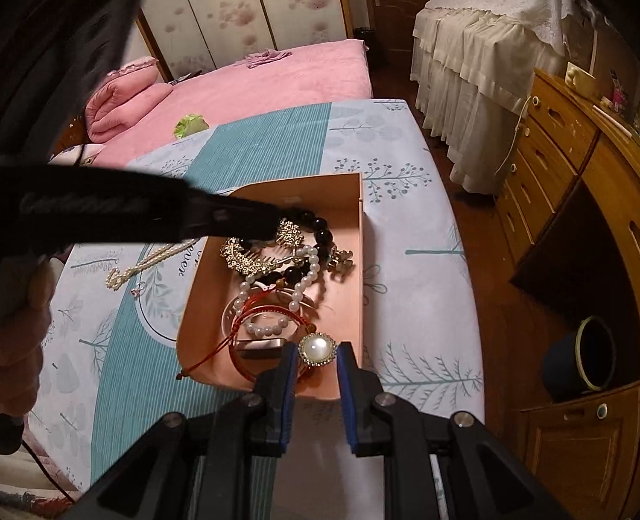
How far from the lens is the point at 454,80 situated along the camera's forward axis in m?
0.909

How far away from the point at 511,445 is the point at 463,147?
1165mm

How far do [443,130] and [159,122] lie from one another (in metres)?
1.534

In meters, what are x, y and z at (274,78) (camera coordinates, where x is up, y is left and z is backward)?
(0.845, 0.202, -0.982)

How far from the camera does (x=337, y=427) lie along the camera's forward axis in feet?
0.502

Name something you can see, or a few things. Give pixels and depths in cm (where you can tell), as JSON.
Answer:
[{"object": "round pearl brooch", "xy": [317, 349], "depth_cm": 12.0}, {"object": "green scrap", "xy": [190, 124], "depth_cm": 68.8}, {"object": "dark pot", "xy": [580, 358]}, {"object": "pink bed", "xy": [251, 85], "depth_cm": 99.0}]

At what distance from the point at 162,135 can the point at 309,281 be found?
1.110 meters

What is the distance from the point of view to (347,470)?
134 mm

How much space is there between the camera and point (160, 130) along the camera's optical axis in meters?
0.953

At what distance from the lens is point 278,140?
36.6 cm

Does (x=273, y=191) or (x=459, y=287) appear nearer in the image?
(x=459, y=287)

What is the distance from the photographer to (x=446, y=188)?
113.4cm

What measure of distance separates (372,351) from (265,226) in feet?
0.390

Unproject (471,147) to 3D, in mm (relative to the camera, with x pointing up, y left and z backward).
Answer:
(480, -626, -883)

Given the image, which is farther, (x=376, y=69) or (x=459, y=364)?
(x=376, y=69)

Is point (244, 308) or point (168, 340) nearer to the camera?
point (244, 308)

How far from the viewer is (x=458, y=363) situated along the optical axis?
16.1 centimetres

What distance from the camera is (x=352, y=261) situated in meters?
0.223
